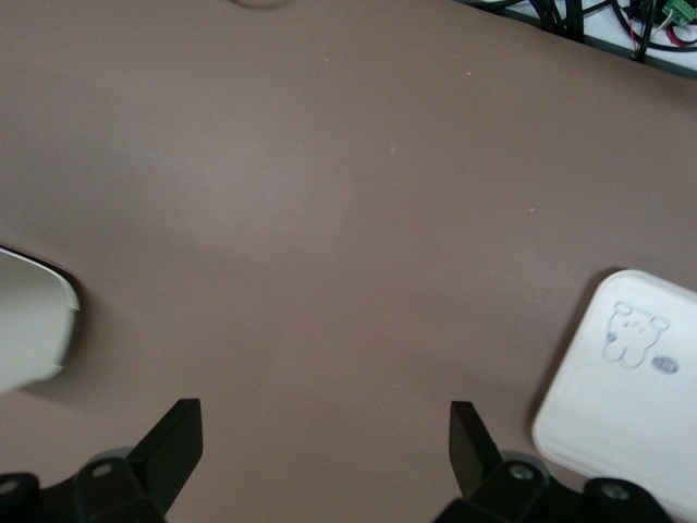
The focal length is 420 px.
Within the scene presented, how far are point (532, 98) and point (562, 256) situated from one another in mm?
171

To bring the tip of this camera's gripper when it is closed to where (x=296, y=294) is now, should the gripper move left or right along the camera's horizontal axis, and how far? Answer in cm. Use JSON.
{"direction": "left", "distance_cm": 5.2}

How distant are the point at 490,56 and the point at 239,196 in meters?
0.311

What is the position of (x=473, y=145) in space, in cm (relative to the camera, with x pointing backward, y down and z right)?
(-45.1, -12.9, 13.0)

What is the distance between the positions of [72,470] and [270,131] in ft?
1.555

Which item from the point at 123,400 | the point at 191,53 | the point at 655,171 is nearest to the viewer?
the point at 655,171

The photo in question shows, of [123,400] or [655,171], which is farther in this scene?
[123,400]

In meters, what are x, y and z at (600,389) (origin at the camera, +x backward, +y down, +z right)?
(-0.450, 0.133, 0.267)

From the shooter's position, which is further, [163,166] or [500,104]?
[163,166]

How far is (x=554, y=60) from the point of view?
1.444 feet

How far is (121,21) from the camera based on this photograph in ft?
1.553

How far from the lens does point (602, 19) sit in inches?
17.09

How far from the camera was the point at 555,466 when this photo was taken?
466 mm

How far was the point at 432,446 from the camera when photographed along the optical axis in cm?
47.4

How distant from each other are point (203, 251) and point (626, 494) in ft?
1.500

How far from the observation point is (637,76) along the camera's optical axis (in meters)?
0.435

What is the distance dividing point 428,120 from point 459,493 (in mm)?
416

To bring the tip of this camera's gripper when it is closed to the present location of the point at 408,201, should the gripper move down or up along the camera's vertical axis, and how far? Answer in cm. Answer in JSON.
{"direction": "up", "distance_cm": 13.3}

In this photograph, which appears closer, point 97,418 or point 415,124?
point 415,124

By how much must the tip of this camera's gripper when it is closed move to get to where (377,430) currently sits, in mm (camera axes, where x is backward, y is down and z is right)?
(-314, 125, 39)

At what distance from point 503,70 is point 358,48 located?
0.513 ft

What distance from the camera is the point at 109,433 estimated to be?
19.86 inches

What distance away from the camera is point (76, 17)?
1.565ft

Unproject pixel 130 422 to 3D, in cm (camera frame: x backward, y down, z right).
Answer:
(-50.1, 18.7, -26.6)

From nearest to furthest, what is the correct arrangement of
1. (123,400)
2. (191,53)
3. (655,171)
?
1. (655,171)
2. (191,53)
3. (123,400)

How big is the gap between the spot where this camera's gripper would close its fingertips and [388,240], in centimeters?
31.7

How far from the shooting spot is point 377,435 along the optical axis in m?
0.478
